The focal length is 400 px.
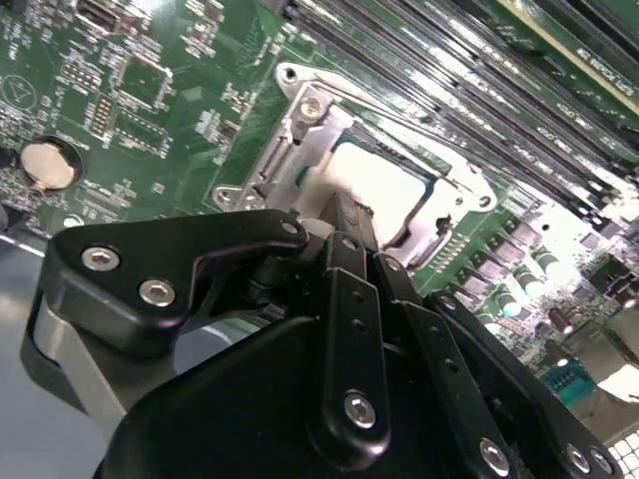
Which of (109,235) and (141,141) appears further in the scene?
(141,141)

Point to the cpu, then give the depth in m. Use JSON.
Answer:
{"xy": [388, 180], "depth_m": 0.156}

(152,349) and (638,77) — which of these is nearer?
(152,349)

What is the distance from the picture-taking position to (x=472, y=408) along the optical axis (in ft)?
0.251

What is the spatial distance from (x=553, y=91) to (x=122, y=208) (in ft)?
0.589

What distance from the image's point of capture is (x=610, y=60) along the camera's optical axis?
0.138 meters

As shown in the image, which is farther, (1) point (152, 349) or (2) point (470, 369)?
(2) point (470, 369)

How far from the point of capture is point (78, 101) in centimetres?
15.0

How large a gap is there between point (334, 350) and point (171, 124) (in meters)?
0.119

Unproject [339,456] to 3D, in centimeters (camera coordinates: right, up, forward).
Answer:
(0.3, -3.4, 6.0)

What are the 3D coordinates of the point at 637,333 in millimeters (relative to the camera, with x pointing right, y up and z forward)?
(148, -45, 181)

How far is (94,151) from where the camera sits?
6.28 inches

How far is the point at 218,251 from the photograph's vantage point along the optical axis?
0.091 metres

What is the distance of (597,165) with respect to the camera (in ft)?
0.509

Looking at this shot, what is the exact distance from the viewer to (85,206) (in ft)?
0.564

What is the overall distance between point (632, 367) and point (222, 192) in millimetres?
196

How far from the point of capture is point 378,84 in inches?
5.67

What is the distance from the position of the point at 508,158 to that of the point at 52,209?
194 mm
